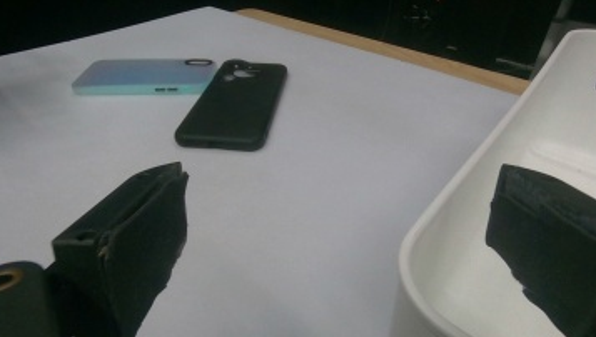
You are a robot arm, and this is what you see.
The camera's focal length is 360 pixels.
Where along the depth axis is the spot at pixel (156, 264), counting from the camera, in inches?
approximately 3.1 inches
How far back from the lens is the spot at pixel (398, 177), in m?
approximately 0.272 metres
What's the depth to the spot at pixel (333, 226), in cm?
approximately 23.4 centimetres
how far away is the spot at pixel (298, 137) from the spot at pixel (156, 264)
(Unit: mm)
approximately 243 millimetres
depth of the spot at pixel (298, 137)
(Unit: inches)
approximately 12.4 inches
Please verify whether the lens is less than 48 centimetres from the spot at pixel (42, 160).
yes
